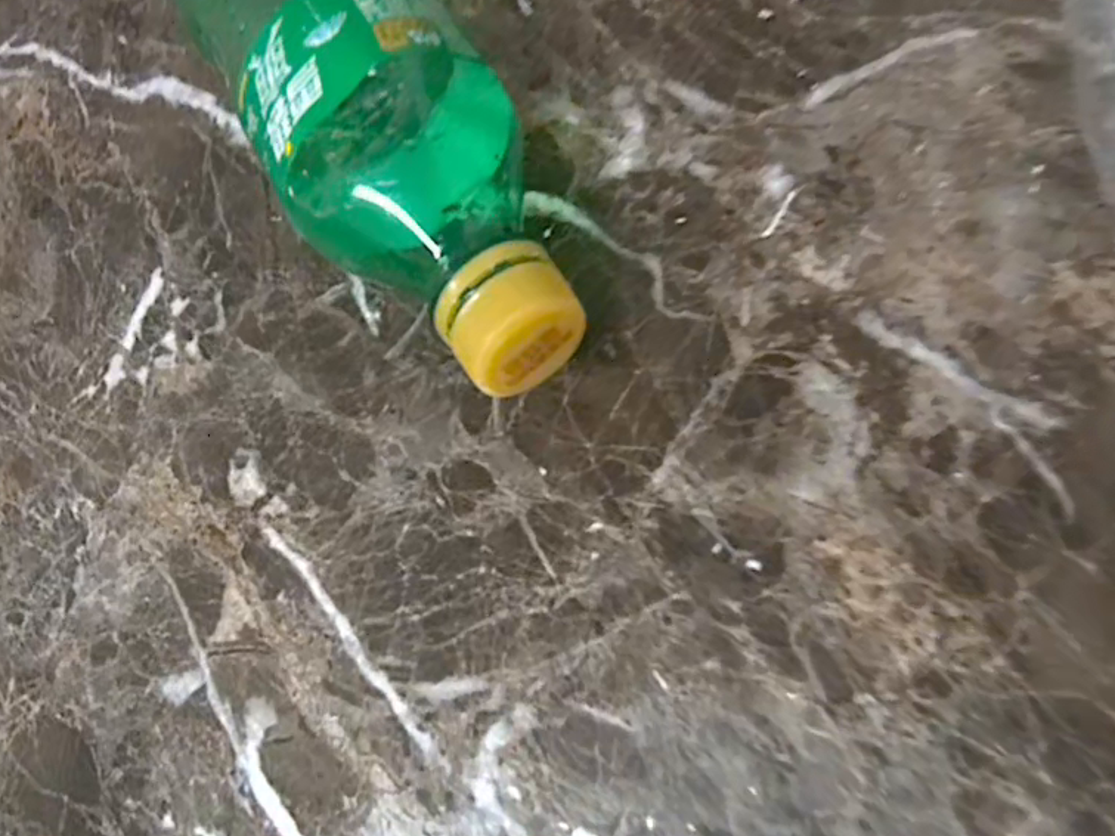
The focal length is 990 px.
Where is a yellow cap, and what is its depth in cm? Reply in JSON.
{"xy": [513, 318], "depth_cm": 21.6}
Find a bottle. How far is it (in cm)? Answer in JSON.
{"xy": [375, 110], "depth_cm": 22.7}
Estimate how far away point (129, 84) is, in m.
0.345
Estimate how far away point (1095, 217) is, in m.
0.214
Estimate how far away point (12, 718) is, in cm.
29.7
